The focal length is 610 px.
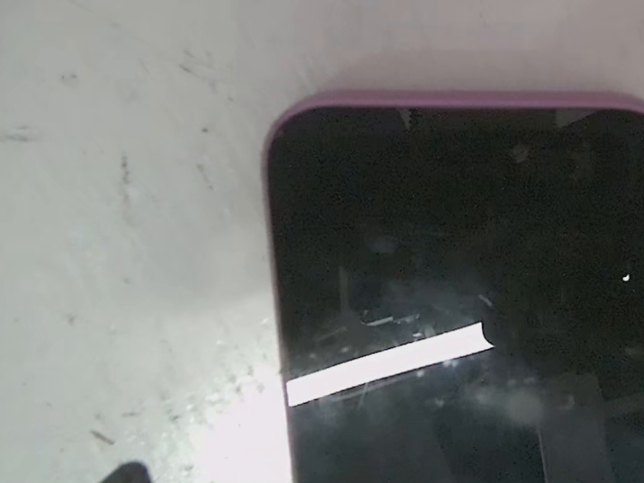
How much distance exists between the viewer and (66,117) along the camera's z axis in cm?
11.9

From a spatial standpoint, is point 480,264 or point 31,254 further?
point 31,254

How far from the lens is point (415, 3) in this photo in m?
0.097

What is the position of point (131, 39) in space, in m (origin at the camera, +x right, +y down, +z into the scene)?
(-0.032, -0.034, 0.110)

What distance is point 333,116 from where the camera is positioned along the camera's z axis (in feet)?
0.335

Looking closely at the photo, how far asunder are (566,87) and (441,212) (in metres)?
0.030

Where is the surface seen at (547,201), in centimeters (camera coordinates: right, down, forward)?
(3.9, -0.6, 9.8)

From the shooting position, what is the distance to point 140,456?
0.145 m

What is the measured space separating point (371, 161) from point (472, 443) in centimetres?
5.4

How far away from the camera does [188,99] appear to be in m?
0.112

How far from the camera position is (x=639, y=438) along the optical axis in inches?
4.29

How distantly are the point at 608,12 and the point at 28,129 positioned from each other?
10.6 centimetres

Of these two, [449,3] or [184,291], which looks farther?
[184,291]

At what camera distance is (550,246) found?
100 millimetres

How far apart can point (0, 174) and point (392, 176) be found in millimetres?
75

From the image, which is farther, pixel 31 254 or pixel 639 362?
pixel 31 254

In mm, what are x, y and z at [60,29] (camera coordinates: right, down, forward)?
(-44, -35, 113)

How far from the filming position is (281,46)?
0.105m

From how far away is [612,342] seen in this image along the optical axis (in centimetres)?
10.3

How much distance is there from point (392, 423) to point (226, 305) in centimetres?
3.9

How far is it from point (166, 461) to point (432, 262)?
0.249 ft
